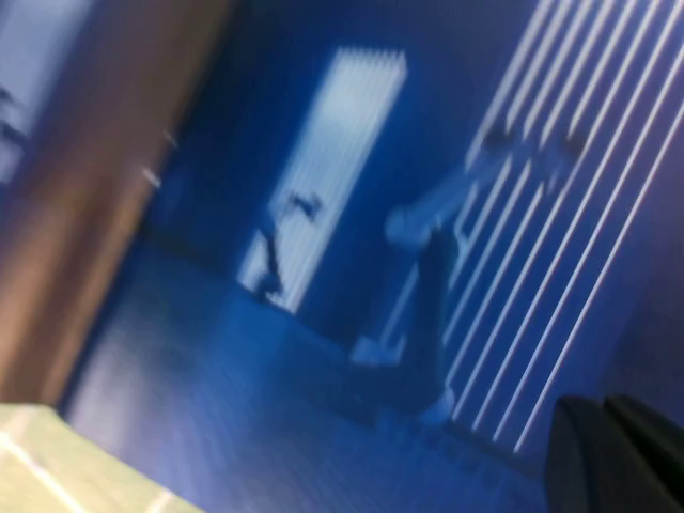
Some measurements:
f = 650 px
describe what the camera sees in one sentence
A blurry, tilted close-up of a glossy blue picture showing robot arms and white stripes, with a brown band on the left, a bit of lined yellow-green surface at the bottom left and a dark gripper part at the bottom right.

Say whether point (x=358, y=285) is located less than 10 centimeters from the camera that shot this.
no

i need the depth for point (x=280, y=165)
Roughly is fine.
Depth: 17 centimeters.

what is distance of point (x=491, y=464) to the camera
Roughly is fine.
That's 16 centimeters.

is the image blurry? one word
Yes

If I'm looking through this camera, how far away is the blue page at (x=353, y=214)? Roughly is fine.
Maybe 17 centimeters.

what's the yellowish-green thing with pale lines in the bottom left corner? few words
a gridded mat or surface

